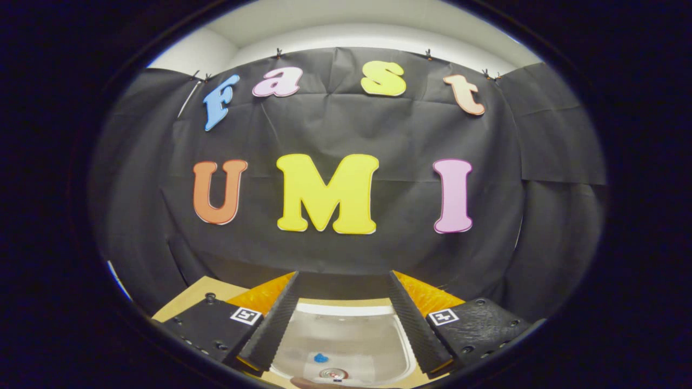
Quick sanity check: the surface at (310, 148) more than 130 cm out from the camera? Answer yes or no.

No.

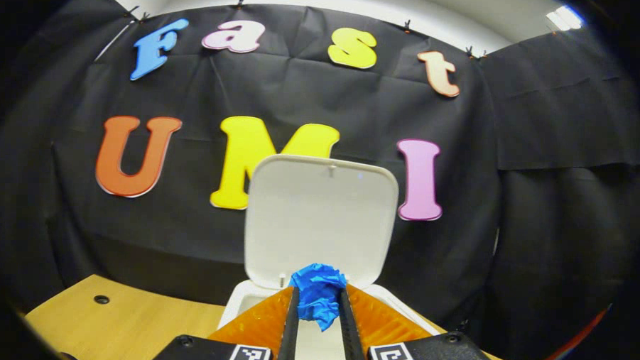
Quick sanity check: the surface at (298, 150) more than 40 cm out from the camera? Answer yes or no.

Yes.

